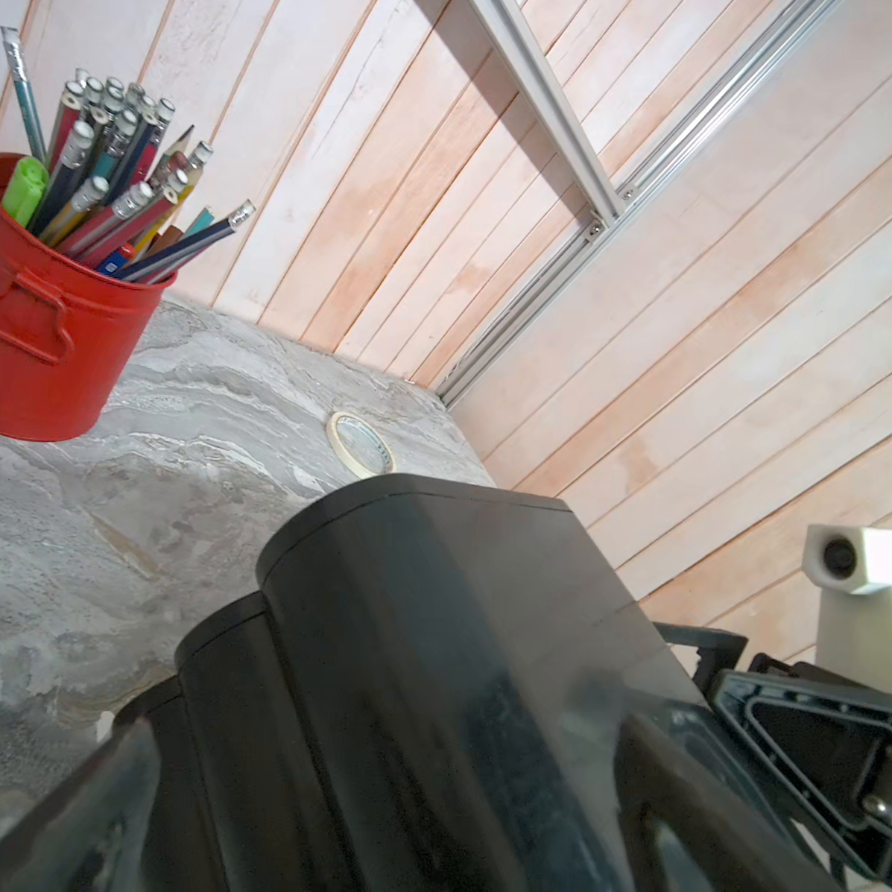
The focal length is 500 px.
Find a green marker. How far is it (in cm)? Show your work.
Position in the image: (30, 176)
Edge pixels: (13, 218), (38, 160)
Size in the image = √((38 - 13)² + (218 - 160)²) = 63 px
Actual size ≈ 2.6 cm
Depth = focal length · actual size / size in the image = 500 · 2.6 / 63 = 20.6 cm
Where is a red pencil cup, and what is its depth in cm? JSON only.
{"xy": [40, 325], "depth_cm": 24.7}
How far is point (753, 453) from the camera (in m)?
0.646
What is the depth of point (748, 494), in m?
0.645
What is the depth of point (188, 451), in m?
0.373
